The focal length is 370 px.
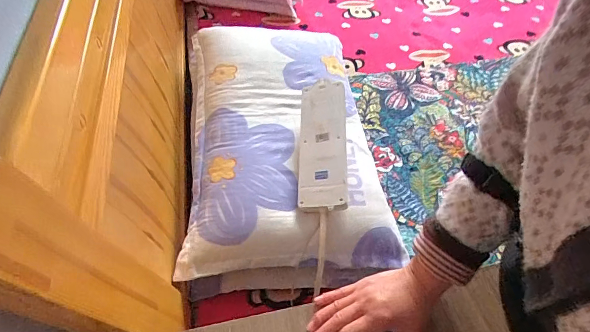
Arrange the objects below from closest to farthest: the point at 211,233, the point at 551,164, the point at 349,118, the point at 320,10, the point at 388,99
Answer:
the point at 551,164 < the point at 211,233 < the point at 349,118 < the point at 388,99 < the point at 320,10

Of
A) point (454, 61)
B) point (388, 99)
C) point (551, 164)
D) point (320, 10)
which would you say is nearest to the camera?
point (551, 164)

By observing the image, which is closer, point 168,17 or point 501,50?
point 168,17

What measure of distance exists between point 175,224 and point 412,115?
742 millimetres

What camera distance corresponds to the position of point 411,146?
102.9 centimetres

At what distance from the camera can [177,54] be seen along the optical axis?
1.031 m

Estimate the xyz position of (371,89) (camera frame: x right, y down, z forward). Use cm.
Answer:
(24.5, -24.1, 117.3)

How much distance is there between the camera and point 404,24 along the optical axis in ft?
4.747

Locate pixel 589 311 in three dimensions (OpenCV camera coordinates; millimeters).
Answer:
(186, 92, 233)

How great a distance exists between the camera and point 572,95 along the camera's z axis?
0.805 feet

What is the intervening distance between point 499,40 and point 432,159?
0.698 m

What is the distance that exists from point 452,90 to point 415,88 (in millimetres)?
116

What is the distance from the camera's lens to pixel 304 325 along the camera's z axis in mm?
455

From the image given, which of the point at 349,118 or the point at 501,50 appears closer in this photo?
the point at 349,118

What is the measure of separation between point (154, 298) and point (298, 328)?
0.217 meters

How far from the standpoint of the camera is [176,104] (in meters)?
0.956

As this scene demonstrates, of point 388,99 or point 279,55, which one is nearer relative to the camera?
point 279,55

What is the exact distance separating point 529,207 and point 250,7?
1256 millimetres

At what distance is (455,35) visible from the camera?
1408 mm

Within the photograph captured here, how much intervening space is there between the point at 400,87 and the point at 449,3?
664mm

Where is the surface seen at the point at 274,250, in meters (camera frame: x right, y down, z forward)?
(-0.037, 0.152, 0.667)

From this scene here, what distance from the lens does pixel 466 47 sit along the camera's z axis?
133.9cm

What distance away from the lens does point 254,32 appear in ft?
3.253
